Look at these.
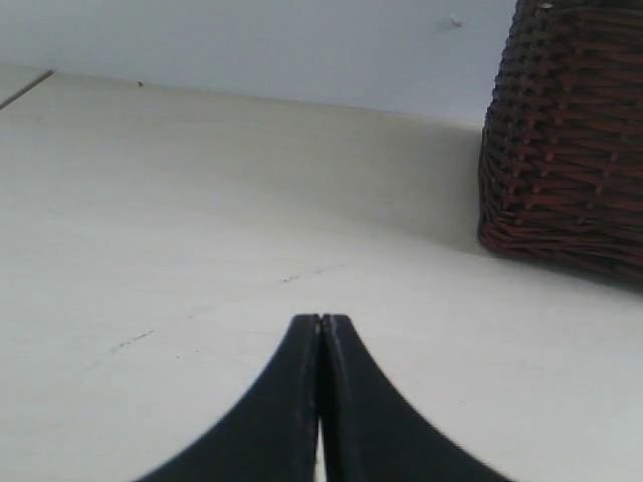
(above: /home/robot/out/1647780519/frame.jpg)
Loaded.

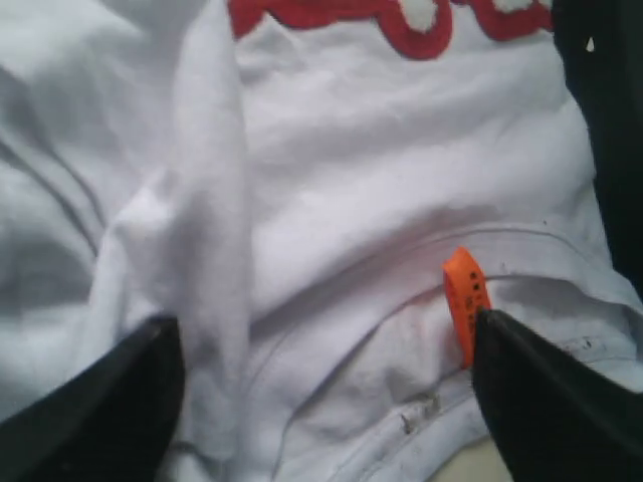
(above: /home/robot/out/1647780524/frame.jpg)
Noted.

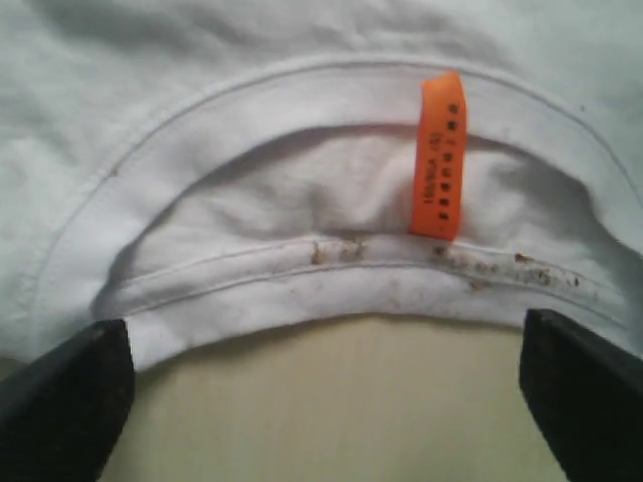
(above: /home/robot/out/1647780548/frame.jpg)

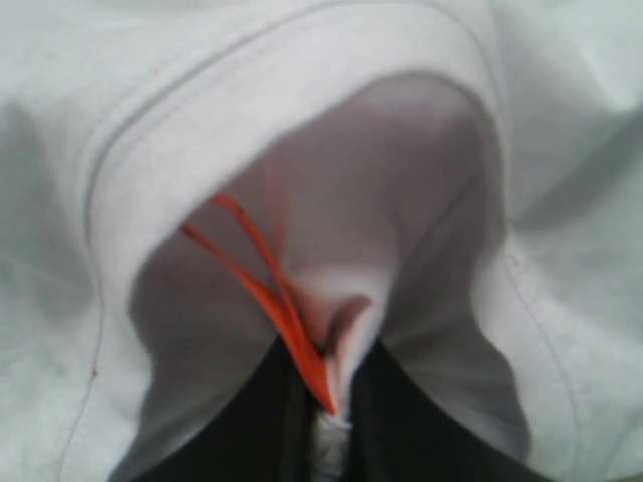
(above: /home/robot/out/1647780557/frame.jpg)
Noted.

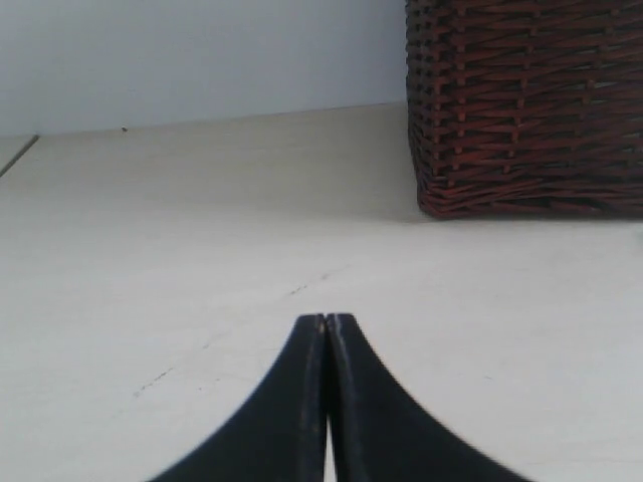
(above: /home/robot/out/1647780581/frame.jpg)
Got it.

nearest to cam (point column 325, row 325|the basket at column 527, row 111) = point column 325, row 325
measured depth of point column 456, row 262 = 39.4 cm
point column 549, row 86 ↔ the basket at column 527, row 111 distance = 2.2 cm
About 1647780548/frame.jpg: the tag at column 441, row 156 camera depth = 13.0 cm
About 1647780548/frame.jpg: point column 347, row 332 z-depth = 15.5 cm
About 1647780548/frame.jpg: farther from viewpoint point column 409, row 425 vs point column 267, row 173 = point column 409, row 425
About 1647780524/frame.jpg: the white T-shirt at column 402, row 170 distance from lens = 17.3 cm
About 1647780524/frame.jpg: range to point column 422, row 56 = 19.4 cm
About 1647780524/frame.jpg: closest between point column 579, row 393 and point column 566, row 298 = point column 579, row 393
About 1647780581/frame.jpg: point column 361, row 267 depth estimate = 40.0 cm
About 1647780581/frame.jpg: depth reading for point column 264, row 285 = 39.4 cm
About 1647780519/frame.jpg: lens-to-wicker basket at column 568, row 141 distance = 37.4 cm
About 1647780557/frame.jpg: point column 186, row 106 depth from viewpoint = 10.4 cm
